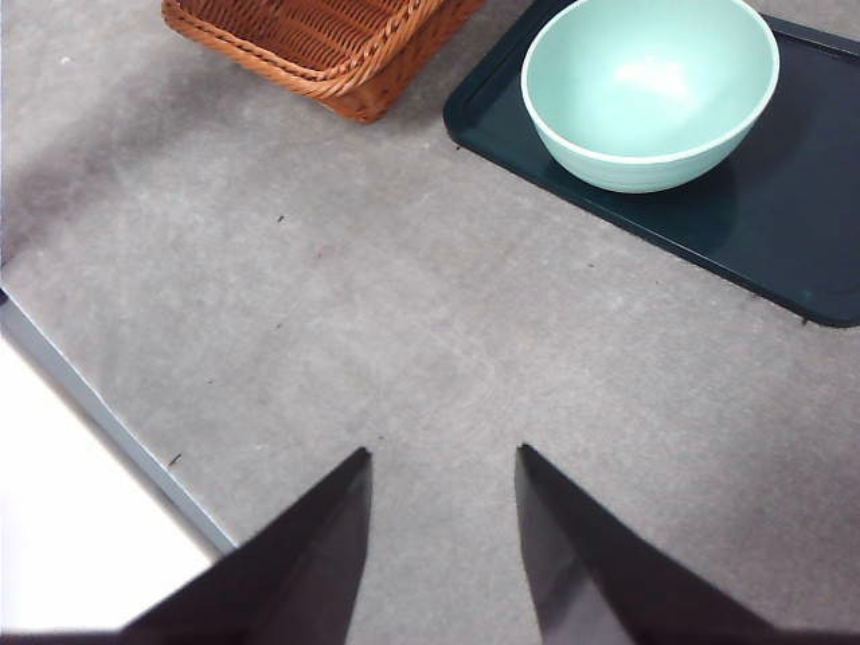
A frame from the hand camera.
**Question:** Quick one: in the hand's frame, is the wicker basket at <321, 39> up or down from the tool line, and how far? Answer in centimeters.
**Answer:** 10.3 cm up

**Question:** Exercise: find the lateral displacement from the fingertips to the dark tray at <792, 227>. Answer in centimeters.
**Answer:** 17.6 cm to the right

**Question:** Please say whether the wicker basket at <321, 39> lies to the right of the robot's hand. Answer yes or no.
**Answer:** No

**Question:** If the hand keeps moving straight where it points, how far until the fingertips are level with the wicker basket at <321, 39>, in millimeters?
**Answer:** 383 mm

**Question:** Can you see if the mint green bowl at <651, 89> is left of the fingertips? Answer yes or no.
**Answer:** No

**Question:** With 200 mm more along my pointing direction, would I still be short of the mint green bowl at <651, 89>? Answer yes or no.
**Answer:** Yes

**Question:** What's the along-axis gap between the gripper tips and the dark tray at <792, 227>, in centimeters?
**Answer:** 19.8 cm

